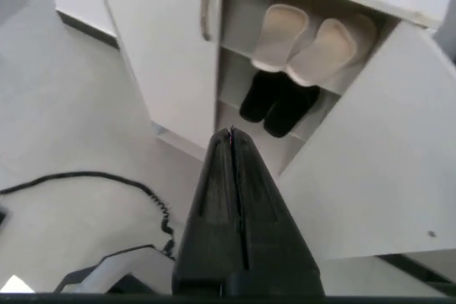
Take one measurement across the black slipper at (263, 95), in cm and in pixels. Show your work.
Physical span ≈ 7.8 cm
Edges: (250, 87), (274, 102)
Span in the image = √((274 − 250)² + (102 − 87)²) = 28 px
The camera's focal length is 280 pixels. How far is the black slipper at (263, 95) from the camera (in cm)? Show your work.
Distance from the camera = focal length × physical span ÷ span in the image = 280 × 7.8 ÷ 28 = 78.0 cm
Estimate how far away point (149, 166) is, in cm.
111.3
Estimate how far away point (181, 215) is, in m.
1.06
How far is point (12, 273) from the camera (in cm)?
97.5
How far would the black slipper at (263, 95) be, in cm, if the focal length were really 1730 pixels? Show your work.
Distance from the camera = focal length × physical span ÷ span in the image = 1730 × 7.8 ÷ 28 = 481.9 cm
